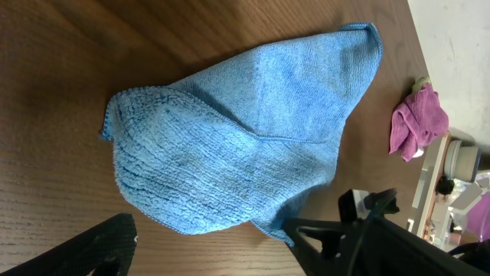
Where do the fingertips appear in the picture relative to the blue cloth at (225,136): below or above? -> below
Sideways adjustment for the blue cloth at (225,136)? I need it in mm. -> left: 16
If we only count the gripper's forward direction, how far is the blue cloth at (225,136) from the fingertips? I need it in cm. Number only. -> 10.7
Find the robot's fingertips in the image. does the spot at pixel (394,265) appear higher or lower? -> lower
